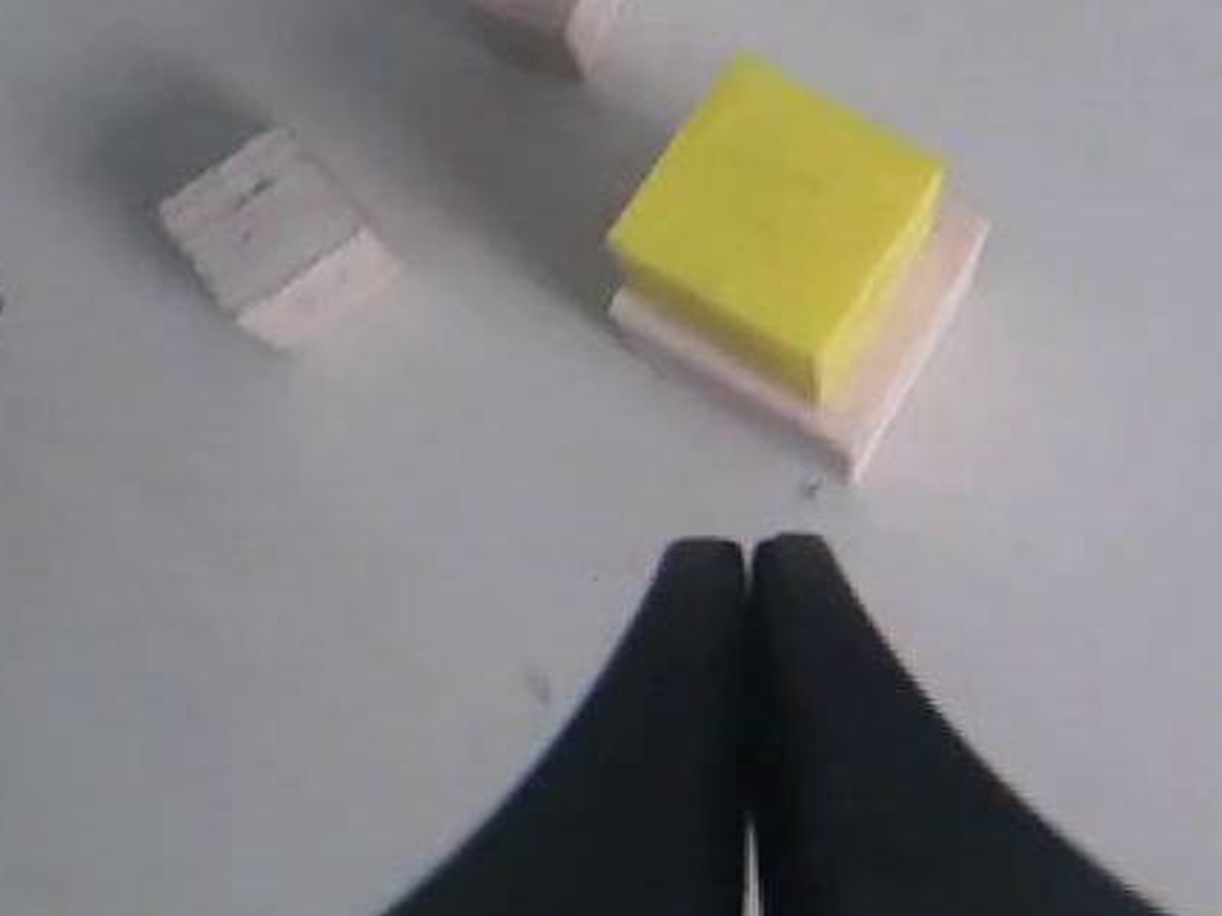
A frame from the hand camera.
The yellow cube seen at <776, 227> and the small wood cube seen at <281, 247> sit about 19 cm from each other.
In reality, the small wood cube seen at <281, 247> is 5 cm wide.
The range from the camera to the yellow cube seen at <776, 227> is 33 cm.
